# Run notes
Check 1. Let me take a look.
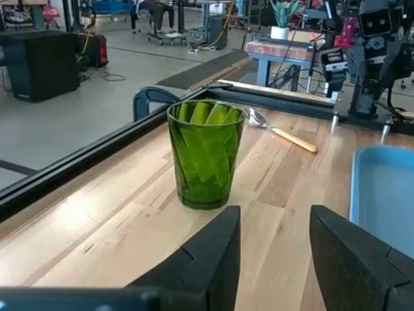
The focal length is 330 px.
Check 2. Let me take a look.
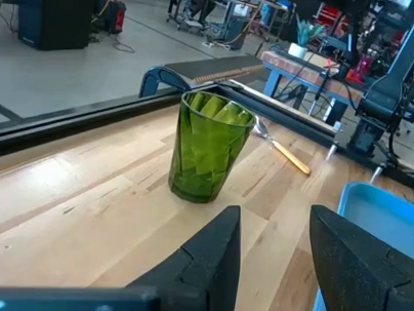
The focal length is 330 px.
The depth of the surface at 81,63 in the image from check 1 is fourteen feet.
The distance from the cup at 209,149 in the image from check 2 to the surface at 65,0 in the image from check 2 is eleven feet.
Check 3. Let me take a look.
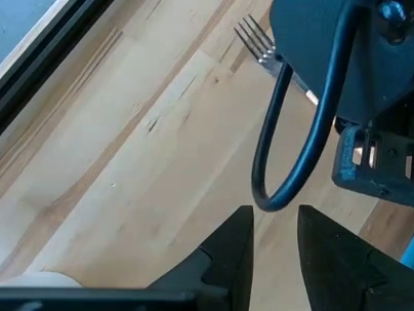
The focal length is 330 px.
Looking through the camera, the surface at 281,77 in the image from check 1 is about seven feet away.
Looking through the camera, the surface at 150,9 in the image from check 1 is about twenty feet away.
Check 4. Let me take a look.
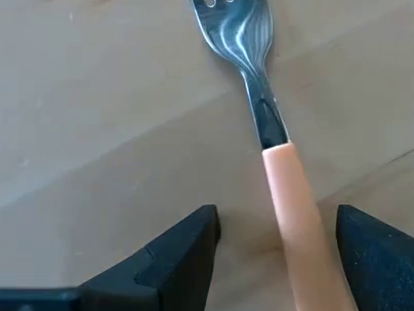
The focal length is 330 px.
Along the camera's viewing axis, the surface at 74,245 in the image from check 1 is one foot out.
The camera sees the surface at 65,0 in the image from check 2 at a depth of eleven feet.
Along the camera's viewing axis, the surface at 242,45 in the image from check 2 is twenty-one feet out.
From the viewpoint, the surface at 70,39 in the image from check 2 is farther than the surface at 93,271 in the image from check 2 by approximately ten feet.
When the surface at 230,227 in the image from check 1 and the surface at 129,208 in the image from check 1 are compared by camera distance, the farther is the surface at 129,208 in the image from check 1.
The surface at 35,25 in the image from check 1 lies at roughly twelve feet from the camera.
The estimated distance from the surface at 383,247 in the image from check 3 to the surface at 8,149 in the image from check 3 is one foot.
